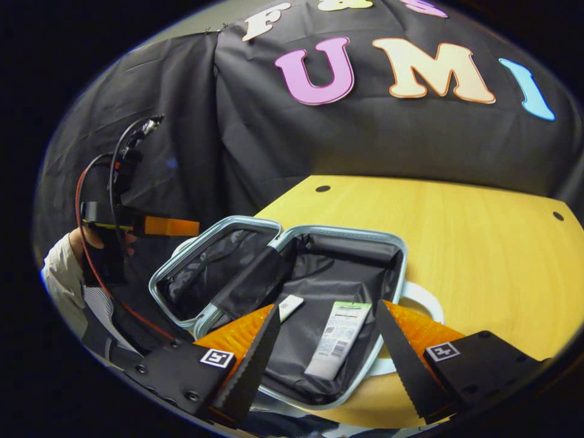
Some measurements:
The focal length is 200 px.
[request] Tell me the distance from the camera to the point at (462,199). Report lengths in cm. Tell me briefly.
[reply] 42.2 cm.
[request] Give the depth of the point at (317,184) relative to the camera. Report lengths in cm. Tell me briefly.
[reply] 70.7 cm or so.
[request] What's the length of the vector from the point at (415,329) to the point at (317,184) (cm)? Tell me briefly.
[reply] Estimated: 66.7 cm.
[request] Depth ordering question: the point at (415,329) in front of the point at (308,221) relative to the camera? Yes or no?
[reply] Yes
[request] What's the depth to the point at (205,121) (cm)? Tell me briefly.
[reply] That's 71.8 cm.
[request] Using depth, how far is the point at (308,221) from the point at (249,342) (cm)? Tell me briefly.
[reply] approx 43.8 cm
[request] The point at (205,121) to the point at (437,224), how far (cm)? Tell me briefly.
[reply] 97.8 cm or so.
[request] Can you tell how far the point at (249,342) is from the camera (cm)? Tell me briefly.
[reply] Depth: 8.6 cm.
